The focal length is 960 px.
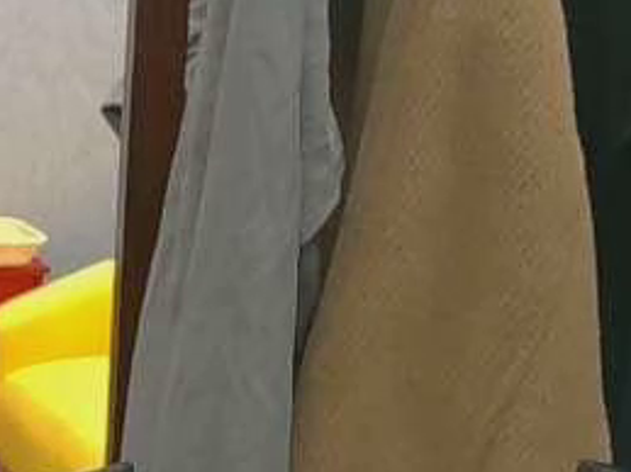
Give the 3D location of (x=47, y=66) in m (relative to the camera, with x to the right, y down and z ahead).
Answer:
(-0.616, -0.388, 2.219)

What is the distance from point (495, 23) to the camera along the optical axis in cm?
47.0

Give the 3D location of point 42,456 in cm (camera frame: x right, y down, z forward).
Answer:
(-53.7, 43.5, 188.0)

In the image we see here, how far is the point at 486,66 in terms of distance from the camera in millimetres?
470

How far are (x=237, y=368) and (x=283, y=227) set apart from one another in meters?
0.075

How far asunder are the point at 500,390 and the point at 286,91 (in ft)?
0.604

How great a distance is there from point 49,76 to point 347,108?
177.3 cm

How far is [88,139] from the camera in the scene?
2.305m

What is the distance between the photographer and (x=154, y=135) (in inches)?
27.80

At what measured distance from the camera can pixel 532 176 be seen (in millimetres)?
474

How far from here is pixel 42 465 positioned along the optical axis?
187.7 centimetres

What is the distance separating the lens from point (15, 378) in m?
2.062

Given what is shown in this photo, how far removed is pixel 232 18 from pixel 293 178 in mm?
86

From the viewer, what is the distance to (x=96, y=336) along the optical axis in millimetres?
2070

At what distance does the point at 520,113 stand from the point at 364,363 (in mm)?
148

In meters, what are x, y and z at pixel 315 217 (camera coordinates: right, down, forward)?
(0.000, -0.010, 0.524)

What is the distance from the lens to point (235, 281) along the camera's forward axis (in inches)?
19.26
